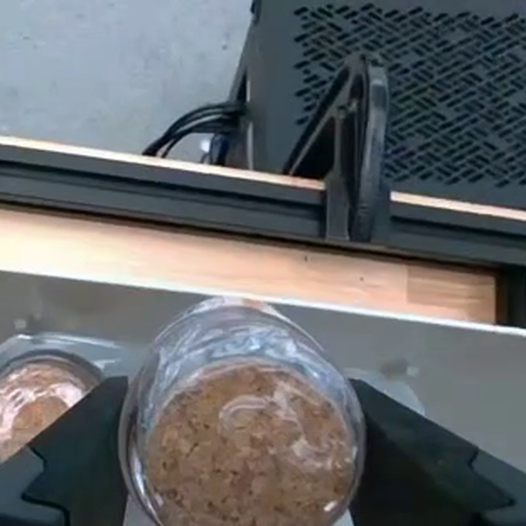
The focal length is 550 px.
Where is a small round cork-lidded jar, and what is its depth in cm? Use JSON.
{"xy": [240, 432], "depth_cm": 8.2}
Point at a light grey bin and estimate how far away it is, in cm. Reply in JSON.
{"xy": [503, 386], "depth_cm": 16.8}
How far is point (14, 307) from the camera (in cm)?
15.0
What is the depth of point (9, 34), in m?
1.15
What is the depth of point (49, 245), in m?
0.22
